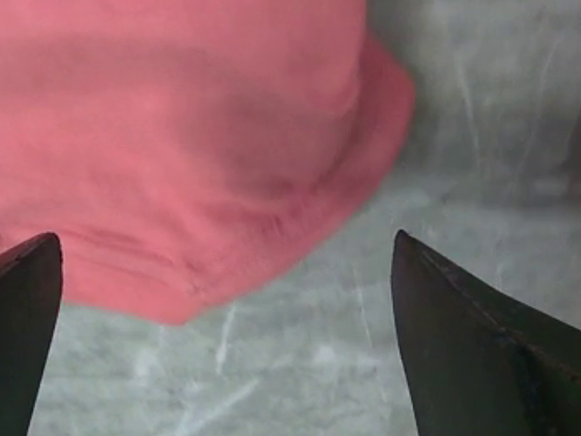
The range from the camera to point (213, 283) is 21.3 centimeters.
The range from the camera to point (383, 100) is 18.5 centimeters.
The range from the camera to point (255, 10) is 16.6 centimeters.
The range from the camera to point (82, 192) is 20.9 centimeters.
